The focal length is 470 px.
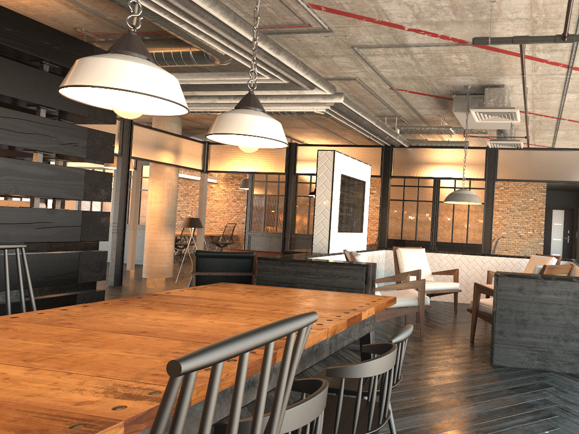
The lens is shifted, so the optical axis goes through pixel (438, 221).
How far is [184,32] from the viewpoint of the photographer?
4048 millimetres

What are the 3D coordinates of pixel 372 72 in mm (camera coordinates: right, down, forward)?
(-828, -1856, 5828)

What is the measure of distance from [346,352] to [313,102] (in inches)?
125

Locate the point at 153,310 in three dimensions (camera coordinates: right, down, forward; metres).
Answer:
(-1.21, 0.38, 1.99)

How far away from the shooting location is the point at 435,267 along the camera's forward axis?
25.8 feet

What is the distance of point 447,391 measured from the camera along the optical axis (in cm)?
348

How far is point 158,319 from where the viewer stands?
182 cm

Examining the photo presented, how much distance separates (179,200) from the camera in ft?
50.0

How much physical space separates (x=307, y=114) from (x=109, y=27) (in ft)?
8.18

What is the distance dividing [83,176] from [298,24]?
2443mm

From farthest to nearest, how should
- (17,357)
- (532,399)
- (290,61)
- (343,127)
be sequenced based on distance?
(343,127), (290,61), (532,399), (17,357)

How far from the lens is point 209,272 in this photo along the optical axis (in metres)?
5.79

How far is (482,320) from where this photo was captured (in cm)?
632

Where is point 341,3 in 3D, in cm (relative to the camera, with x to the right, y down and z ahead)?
(-85, -188, 406)

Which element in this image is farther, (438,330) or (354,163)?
(354,163)

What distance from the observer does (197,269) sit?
5.78 metres

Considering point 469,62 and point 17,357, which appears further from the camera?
point 469,62

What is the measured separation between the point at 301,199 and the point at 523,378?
25.2 feet

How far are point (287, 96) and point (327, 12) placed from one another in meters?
1.89

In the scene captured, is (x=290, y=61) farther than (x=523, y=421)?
Yes

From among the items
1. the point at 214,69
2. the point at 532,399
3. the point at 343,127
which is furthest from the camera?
the point at 343,127

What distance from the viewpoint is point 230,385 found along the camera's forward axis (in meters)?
1.25

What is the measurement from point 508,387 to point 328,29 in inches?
145
